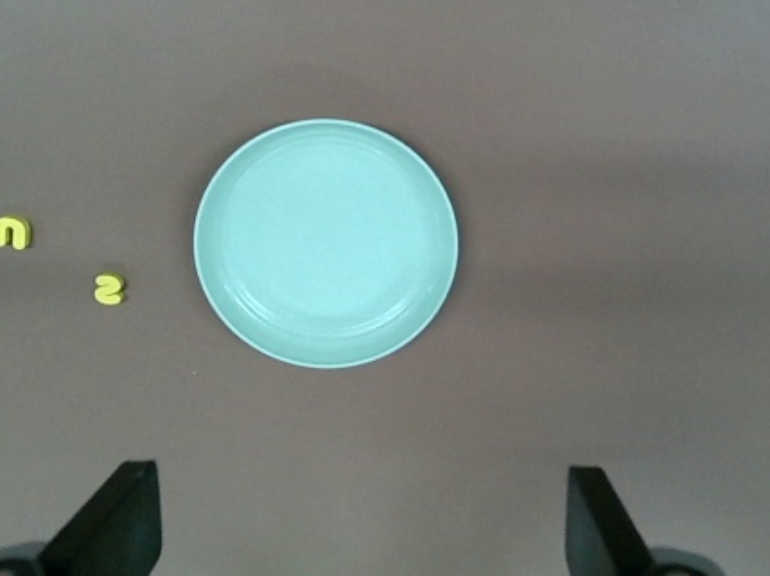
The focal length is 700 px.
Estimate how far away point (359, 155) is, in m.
0.523
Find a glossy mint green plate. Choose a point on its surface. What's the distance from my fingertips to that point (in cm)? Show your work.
Where the fingertips would meet: at (369, 481), depth ≈ 16.4 cm
Glossy mint green plate: at (325, 225), depth ≈ 54.1 cm
Ahead = object depth − fingertip depth = 54.1 − 16.4 = 37.7 cm
Right of the fingertips ≈ -5.9 cm
Down from the fingertips ≈ -6.3 cm
Straight-line distance = √(ahead² + right² + down²) = √(37.7² + (-5.9)² + (-6.3)²) = 38.7 cm
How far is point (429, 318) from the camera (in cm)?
54.6
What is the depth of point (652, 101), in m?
0.526
